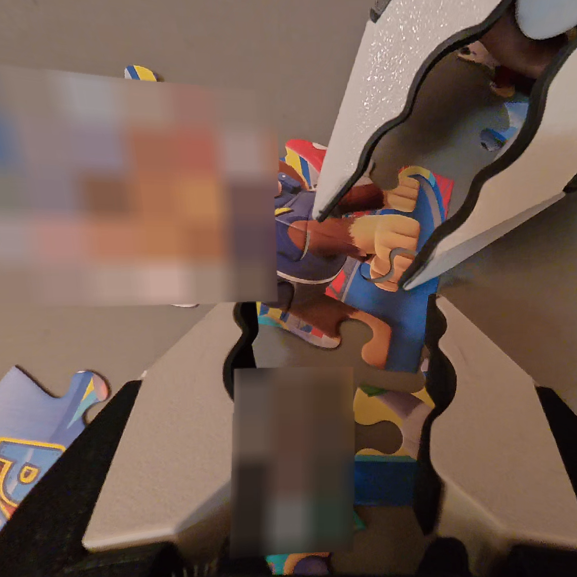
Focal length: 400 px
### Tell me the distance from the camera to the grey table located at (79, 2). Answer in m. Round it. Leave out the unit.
0.22

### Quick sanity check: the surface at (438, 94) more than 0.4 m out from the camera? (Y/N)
N

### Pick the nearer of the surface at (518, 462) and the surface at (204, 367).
surface at (518, 462)

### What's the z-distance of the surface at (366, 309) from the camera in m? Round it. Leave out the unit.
0.16

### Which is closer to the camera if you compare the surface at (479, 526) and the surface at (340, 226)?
surface at (479, 526)

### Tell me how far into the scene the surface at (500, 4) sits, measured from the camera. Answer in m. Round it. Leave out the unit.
0.11

